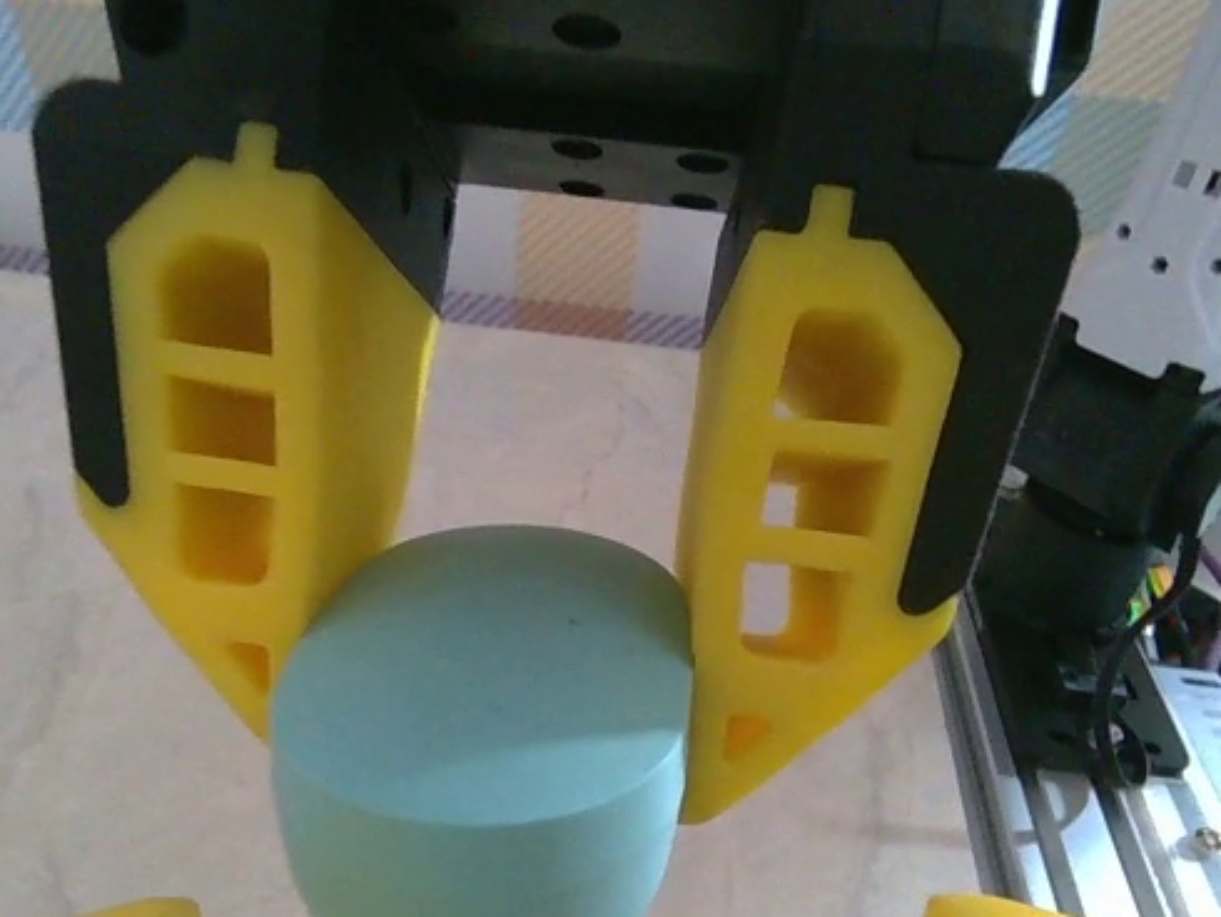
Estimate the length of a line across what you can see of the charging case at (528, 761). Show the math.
Physical span: about 3.5 cm
Endpoints: (275, 761), (684, 761)
Span in pixels = 684 - 275 = 409 px
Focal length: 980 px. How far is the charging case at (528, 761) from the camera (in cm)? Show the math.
Depth = focal length * physical span / span in pixels = 980 * 3.5 / 409 = 8.4 cm
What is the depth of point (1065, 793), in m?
0.391
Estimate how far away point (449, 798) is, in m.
0.078
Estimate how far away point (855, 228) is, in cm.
8.0
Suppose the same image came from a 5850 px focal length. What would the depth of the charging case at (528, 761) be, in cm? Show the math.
Depth = focal length * physical span / span in pixels = 5850 * 3.5 / 409 = 50.1 cm
